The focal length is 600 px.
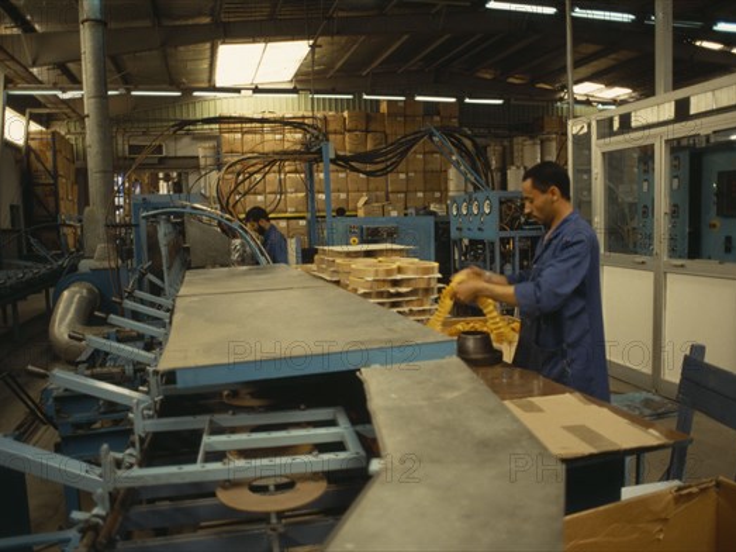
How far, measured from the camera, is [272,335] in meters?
1.94

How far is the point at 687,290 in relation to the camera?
4.62 metres

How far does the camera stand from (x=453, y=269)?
843 cm

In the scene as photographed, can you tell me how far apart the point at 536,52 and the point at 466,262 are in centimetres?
678

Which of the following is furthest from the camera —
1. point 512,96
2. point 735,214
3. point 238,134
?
point 512,96

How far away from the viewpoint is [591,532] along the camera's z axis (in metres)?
1.36

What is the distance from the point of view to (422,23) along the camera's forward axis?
10128mm

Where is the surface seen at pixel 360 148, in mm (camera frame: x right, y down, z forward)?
(-132, -2388, 11320)

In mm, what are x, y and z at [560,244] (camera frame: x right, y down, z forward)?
(761, -125, 2386)

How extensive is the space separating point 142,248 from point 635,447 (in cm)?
458

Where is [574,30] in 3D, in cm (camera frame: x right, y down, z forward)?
(336, -399, 983)

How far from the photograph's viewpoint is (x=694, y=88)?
4274mm

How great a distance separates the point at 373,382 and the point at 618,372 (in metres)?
4.47

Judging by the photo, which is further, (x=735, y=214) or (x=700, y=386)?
(x=735, y=214)

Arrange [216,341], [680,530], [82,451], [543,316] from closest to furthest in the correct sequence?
[680,530] < [216,341] < [543,316] < [82,451]

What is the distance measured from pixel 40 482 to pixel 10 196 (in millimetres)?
8752

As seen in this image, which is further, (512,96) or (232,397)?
(512,96)

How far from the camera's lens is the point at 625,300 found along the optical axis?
17.4 feet

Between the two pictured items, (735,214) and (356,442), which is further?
(735,214)

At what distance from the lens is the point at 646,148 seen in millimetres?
5157

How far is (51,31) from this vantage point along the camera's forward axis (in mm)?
9077

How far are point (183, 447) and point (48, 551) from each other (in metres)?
1.27

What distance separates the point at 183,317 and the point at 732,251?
508 cm
